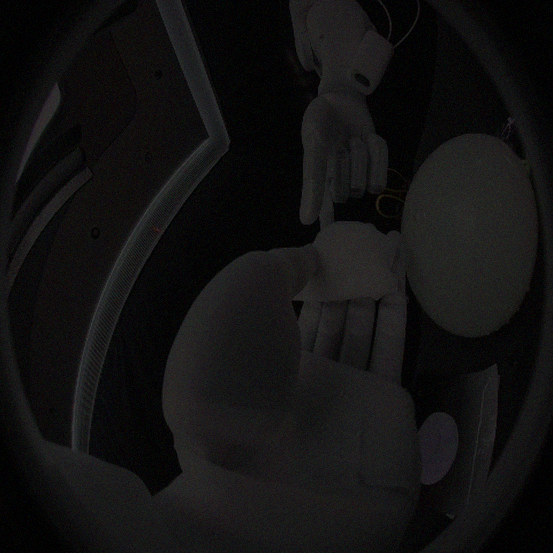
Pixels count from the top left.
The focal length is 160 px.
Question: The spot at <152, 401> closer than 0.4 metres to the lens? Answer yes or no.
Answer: no

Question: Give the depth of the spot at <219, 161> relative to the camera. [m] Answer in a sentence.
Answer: The spot at <219, 161> sits 1.373 metres from the camera.

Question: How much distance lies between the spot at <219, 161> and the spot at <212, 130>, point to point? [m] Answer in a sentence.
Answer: Taking depth into account, the spot at <219, 161> and the spot at <212, 130> are 0.262 metres apart.

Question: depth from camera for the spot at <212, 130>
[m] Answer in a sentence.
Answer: From the viewpoint of this photo, the spot at <212, 130> is 1.185 metres away.

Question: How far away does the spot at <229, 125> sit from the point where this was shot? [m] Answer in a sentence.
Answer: The distance between the lens and the spot at <229, 125> is 1.276 metres.

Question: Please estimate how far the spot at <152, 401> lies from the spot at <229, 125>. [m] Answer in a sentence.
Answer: The distance of the spot at <152, 401> from the spot at <229, 125> is about 1.968 metres.

